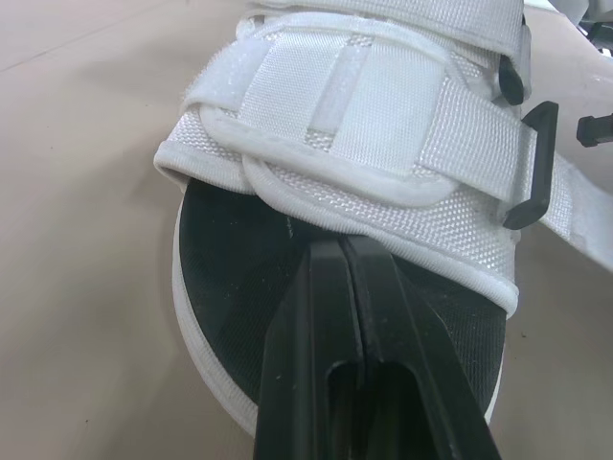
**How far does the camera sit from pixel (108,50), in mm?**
It's 213 mm away.

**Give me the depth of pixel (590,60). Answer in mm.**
Roughly 357 mm from the viewpoint.

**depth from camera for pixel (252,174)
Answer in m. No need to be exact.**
Approximately 0.10 m.

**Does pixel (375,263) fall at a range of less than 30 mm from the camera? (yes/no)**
No.

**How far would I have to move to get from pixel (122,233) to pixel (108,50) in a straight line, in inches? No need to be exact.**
Looks like 6 in.

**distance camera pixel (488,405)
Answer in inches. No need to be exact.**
That's 4 in.

